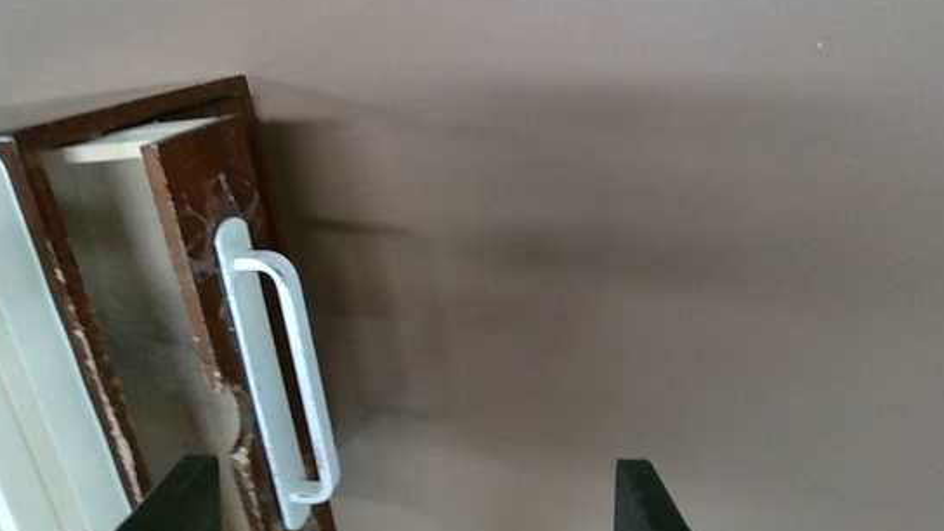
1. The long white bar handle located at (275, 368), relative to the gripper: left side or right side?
For alignment with the long white bar handle located at (275, 368), the direction of travel is left.
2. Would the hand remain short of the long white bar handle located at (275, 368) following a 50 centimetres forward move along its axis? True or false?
false
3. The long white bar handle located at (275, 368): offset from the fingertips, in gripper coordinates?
In the end effector's own frame, reaching the long white bar handle located at (275, 368) takes a move of 10.1 centimetres left, 7.9 centimetres down and 23.9 centimetres forward.
